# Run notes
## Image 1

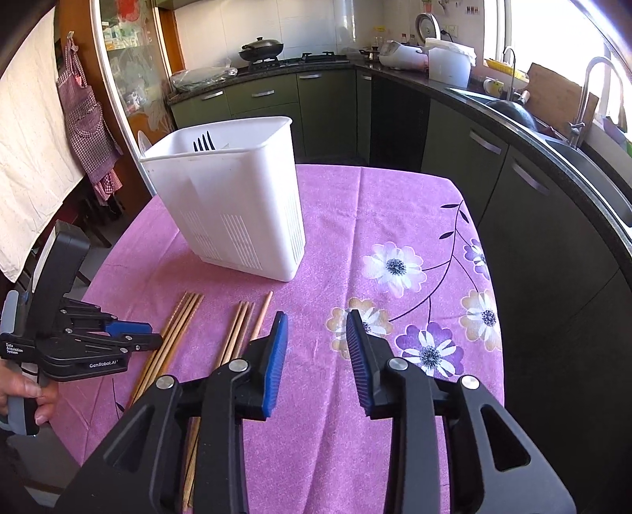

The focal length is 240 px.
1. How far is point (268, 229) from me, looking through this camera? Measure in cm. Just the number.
19.5
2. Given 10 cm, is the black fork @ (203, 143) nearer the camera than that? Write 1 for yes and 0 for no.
0
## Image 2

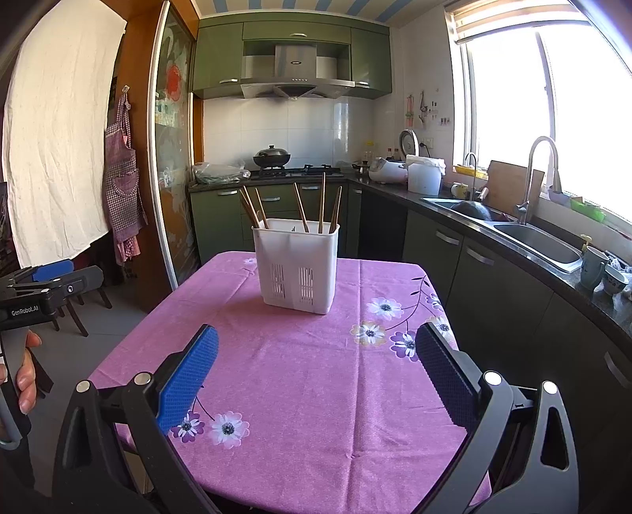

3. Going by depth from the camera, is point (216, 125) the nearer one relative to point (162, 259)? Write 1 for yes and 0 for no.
0
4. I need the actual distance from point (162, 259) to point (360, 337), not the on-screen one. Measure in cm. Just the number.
134.3
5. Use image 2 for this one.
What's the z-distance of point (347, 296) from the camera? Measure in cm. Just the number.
49.5
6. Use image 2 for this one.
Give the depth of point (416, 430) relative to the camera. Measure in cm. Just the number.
22.1
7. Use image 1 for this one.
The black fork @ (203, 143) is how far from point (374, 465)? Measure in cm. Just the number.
32.7
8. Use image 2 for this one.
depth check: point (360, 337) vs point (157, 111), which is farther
point (157, 111)
